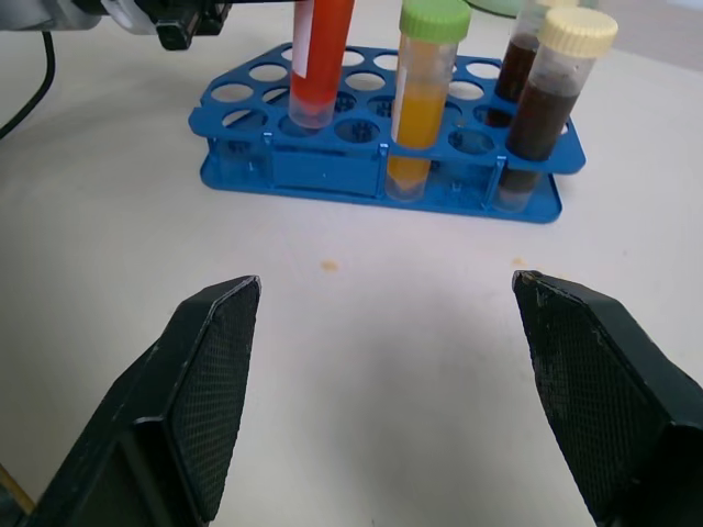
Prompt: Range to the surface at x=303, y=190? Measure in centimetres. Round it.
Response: 30cm

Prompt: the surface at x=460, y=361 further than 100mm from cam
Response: yes

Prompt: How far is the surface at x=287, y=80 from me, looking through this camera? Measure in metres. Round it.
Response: 0.31m

